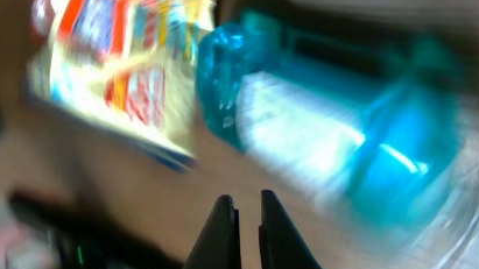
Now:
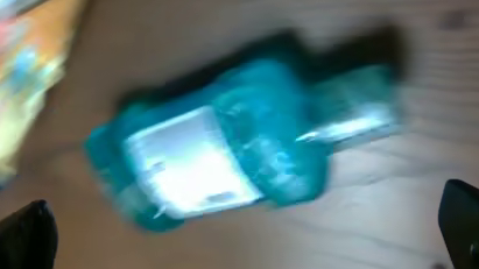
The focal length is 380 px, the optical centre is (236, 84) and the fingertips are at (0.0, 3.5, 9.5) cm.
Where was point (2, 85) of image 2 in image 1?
[165, 45]
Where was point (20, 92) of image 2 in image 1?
[182, 48]
